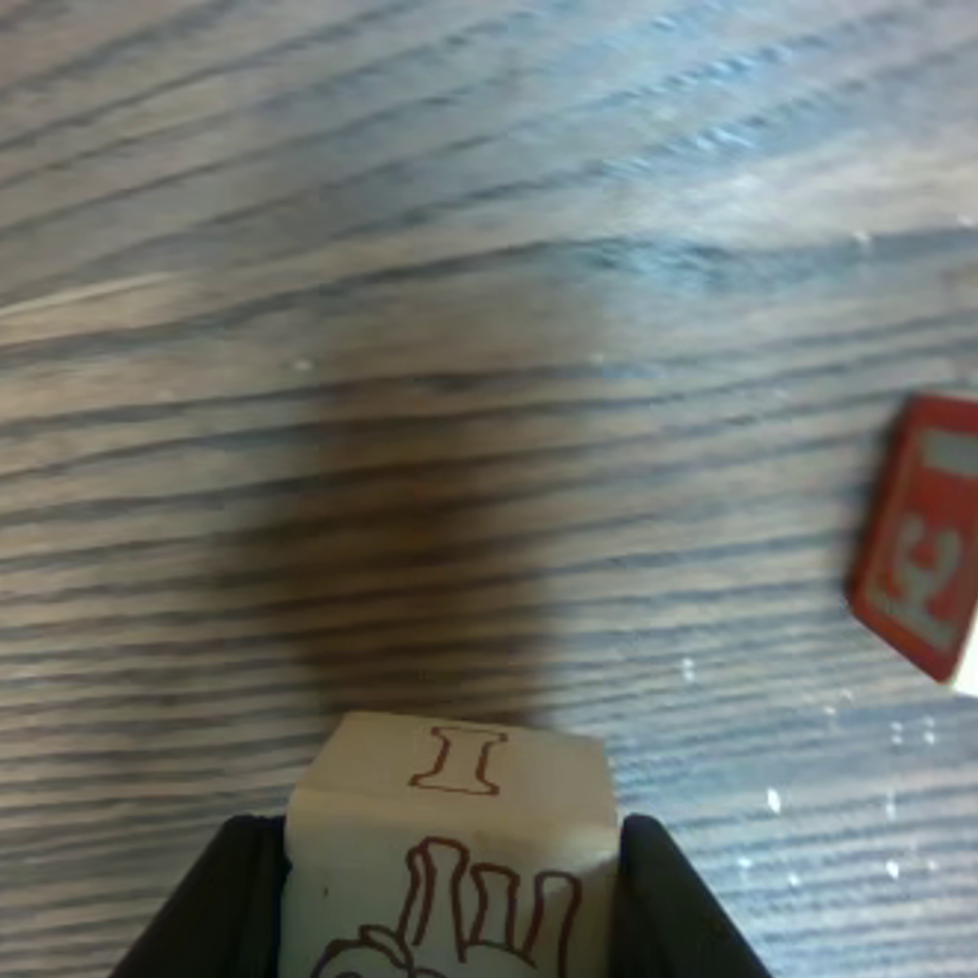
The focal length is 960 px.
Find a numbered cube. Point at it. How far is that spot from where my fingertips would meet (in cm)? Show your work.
Where the fingertips would meet: at (407, 874), depth ≈ 9.5 cm
Numbered cube: at (450, 840), depth ≈ 8.4 cm
Forward = object depth − fingertip depth = 8.4 − 9.5 = -1.1 cm
Right of the fingertips ≈ 0.4 cm
Down from the fingertips ≈ -0.7 cm
Distance = √(forward² + right² + down²) = √((-1.1)² + 0.4² + (-0.7)²) = 1.4 cm
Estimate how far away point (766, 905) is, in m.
0.135
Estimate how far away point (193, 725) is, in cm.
13.6
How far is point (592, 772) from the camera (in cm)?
9.7
